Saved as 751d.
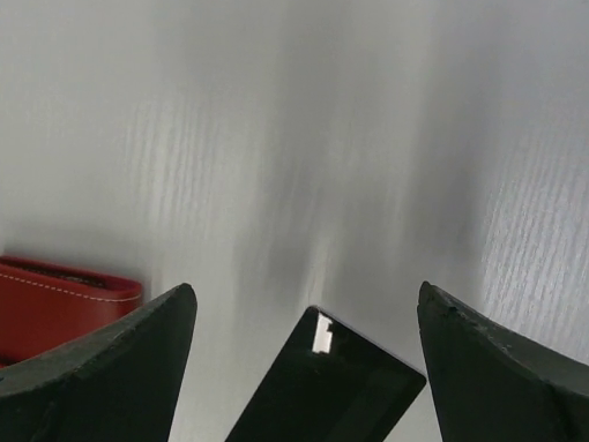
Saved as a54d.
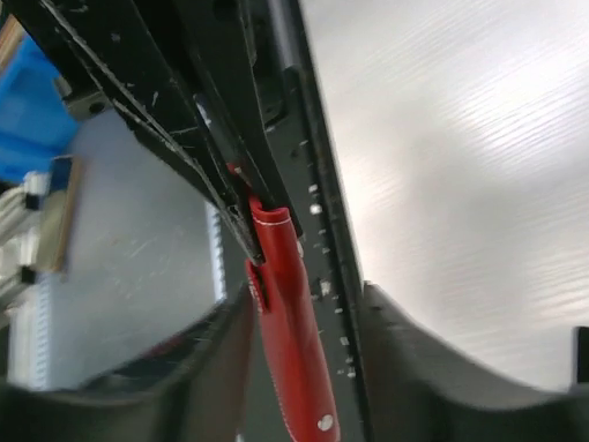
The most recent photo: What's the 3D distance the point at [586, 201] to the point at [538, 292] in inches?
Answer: about 2.2 inches
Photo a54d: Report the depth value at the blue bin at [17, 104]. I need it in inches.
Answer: about 24.5 inches
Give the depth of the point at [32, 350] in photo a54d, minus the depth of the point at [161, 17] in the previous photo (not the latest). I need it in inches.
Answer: 19.0 inches
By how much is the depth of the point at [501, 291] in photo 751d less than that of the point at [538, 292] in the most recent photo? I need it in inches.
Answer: 3.7 inches
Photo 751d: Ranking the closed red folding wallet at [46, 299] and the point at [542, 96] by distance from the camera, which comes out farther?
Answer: the closed red folding wallet at [46, 299]
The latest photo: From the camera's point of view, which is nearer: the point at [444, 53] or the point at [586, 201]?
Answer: the point at [586, 201]
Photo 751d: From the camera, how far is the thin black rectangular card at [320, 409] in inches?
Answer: about 7.1 inches
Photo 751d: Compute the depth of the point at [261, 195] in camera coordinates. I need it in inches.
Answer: about 6.8 inches
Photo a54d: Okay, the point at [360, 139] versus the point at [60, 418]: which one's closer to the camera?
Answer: the point at [60, 418]
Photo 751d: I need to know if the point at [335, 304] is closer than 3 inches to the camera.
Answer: no
